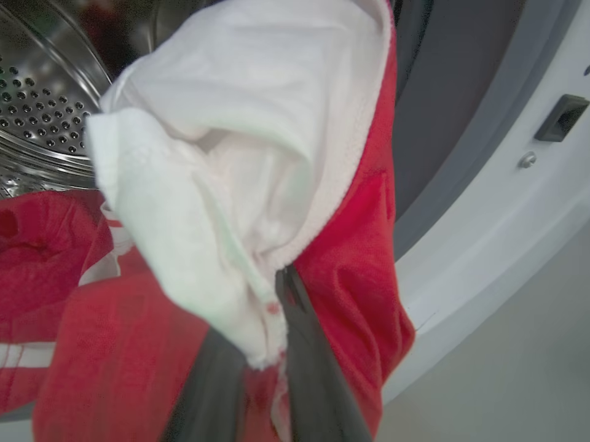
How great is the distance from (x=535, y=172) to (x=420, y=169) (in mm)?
76

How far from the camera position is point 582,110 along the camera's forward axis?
0.438ft

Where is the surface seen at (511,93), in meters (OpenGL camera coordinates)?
(0.075, 0.045, -0.105)

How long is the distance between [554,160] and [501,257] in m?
0.061

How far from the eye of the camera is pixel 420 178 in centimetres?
12.7

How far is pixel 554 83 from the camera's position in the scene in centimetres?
11.6

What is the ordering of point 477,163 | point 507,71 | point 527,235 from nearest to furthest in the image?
point 507,71
point 477,163
point 527,235

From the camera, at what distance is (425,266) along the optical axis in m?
0.183

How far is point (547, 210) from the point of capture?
16.6 cm

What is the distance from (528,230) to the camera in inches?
6.85

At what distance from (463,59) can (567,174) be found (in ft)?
0.334

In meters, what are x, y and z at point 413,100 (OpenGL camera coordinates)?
(0.048, 0.049, -0.123)

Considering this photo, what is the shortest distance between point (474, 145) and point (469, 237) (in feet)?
0.258

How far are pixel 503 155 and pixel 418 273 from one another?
8.2 cm

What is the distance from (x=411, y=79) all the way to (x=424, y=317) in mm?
154

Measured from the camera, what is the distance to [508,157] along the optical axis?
13.8cm

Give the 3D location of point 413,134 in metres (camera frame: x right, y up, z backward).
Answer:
(0.049, 0.036, -0.125)

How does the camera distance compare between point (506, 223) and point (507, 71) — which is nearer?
point (507, 71)

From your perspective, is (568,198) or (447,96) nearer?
(447,96)

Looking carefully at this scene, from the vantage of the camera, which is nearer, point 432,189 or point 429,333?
point 432,189

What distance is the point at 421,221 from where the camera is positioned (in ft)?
0.456

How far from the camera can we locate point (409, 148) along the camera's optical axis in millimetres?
128

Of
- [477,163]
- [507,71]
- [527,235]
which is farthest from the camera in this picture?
[527,235]
